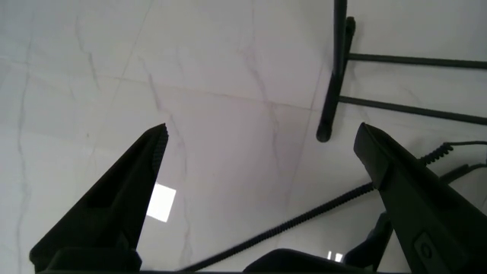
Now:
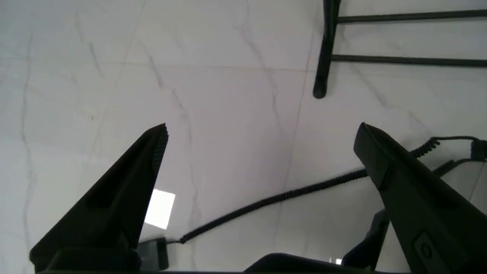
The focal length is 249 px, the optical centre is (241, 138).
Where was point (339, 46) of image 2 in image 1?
[348, 86]
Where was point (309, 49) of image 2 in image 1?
[315, 85]
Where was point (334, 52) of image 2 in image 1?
[342, 94]
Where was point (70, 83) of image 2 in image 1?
[67, 94]
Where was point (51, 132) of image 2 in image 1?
[46, 146]
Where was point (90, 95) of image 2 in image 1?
[86, 110]
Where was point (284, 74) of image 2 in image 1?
[287, 111]
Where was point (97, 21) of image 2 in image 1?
[98, 29]
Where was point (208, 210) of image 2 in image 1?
[199, 249]
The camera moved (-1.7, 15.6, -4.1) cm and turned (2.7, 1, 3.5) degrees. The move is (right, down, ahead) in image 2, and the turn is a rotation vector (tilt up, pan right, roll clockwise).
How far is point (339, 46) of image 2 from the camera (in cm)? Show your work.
In image 1: (348, 86)
Lens distortion: small
With the camera's turn undone = (348, 86) rotated by (-2.7, -1, -3.5) degrees = (339, 92)
Parallax in y = 92 - 46 = 46 px
Pixels from centre = 92 - 138 = -46 px
Depth = (focal length × move down - pixels from centre × move ahead) / parallax = (249 × 15.6 - (-46) × (-4.1)) / 46 = (3884.4 - 188.6) / 46 = 3695.8 / 46 = 80.3 cm
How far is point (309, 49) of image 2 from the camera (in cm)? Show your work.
In image 1: (315, 85)
Lens distortion: small
With the camera's turn undone = (315, 85) rotated by (-2.7, -1, -3.5) degrees = (307, 93)
Parallax in y = 93 - 49 = 44 px
Pixels from centre = 93 - 138 = -45 px
Depth = (focal length × move down - pixels from centre × move ahead) / parallax = (249 × 15.6 - (-45) × (-4.1)) / 44 = (3884.4 - 184.5) / 44 = 3699.9 / 44 = 84.1 cm
